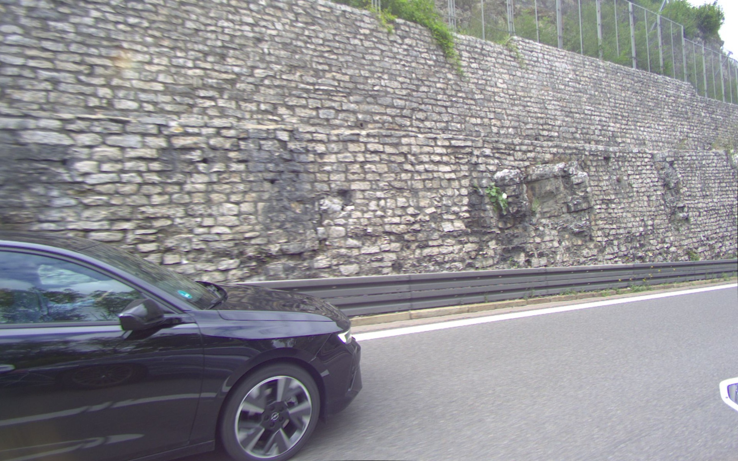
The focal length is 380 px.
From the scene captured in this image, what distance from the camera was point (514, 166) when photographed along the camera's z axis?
9.83m

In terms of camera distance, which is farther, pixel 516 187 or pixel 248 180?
pixel 516 187

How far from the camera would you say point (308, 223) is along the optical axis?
674 centimetres

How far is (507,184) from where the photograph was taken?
31.1 feet

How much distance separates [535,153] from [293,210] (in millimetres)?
7437

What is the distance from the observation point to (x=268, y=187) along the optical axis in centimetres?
656

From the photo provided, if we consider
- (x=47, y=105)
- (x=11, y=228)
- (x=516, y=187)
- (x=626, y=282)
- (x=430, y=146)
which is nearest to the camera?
(x=11, y=228)

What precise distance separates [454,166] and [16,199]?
771 centimetres

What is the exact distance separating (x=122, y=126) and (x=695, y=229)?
62.8 ft

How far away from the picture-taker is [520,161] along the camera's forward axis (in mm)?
10255

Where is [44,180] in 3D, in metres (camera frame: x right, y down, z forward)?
(-4.32, -0.67, 4.99)

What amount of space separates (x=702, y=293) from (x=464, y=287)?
7.03m

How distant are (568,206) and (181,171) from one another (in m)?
10.0

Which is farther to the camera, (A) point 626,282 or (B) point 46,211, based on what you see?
(A) point 626,282

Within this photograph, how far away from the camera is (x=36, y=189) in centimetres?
494

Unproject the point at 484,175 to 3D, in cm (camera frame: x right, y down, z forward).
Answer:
(281, -137, 941)

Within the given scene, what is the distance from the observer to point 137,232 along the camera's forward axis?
5491 mm

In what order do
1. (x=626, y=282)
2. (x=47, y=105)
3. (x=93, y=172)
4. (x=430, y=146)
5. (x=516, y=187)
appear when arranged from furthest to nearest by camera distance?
(x=626, y=282) → (x=516, y=187) → (x=430, y=146) → (x=47, y=105) → (x=93, y=172)

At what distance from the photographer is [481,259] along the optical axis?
8768 mm

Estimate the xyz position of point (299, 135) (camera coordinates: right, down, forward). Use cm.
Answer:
(-134, -175, 700)

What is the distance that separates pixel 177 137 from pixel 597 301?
352 inches

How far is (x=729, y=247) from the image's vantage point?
53.5 feet
